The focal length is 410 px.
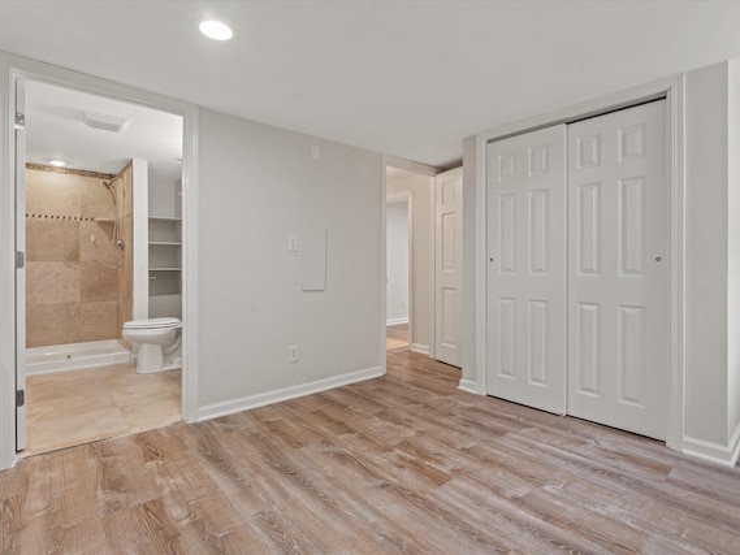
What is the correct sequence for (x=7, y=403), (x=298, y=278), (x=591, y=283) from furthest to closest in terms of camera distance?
(x=298, y=278) > (x=591, y=283) > (x=7, y=403)

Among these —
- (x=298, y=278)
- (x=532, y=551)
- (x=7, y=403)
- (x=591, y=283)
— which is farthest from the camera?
(x=298, y=278)

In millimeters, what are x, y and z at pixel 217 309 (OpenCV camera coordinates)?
(-1134, 244, 3091)

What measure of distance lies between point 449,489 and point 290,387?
181 centimetres

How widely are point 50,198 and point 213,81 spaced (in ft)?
12.1

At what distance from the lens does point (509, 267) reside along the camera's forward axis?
10.9 feet

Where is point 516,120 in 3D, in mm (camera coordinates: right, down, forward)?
(1165, -1242, 3164)

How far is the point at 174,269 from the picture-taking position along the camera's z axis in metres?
5.34

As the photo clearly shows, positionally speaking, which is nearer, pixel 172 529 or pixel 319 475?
pixel 172 529

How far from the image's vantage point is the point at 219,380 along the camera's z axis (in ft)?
10.2

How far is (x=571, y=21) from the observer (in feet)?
6.13

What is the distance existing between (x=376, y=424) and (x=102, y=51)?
9.09 feet

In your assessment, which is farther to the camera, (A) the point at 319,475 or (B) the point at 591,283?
(B) the point at 591,283

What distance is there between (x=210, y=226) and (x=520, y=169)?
2.45m

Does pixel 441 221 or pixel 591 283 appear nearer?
pixel 591 283

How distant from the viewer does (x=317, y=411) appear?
315cm

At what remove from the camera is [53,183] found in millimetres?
4992

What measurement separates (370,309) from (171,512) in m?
2.50

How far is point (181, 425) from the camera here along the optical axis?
9.53 ft

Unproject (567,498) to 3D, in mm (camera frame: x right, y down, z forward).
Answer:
(956, 1067, 1922)

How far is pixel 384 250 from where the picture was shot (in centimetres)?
414

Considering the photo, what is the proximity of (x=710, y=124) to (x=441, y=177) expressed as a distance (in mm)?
2616

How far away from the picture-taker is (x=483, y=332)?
11.5ft
